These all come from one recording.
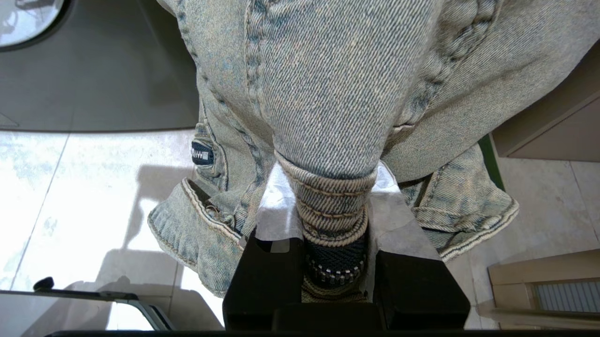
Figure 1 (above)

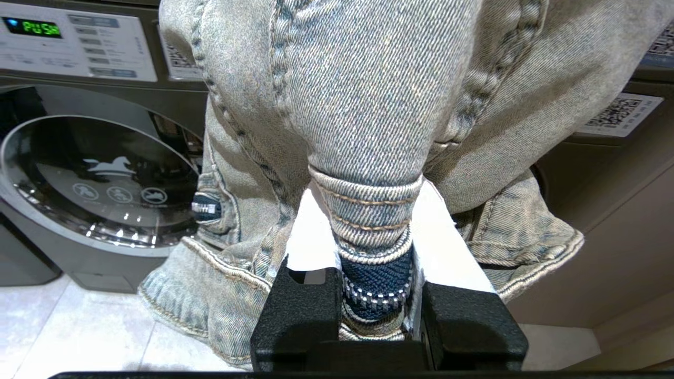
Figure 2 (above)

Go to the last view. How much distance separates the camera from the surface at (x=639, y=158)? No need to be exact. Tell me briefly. Estimated at 67cm.
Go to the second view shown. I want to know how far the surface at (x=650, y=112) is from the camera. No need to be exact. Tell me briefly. I'd say 57cm.
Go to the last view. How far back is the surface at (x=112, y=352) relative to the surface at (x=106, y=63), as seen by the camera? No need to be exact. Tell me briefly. 53cm farther.
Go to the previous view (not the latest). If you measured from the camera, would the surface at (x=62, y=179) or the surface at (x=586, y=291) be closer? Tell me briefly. the surface at (x=586, y=291)
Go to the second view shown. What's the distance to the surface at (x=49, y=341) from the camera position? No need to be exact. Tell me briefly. Around 105cm.
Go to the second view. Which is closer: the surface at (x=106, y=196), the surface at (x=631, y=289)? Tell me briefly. The surface at (x=106, y=196) is nearer the lens.
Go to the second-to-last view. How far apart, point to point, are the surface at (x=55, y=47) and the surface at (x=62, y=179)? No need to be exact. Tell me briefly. About 35cm.
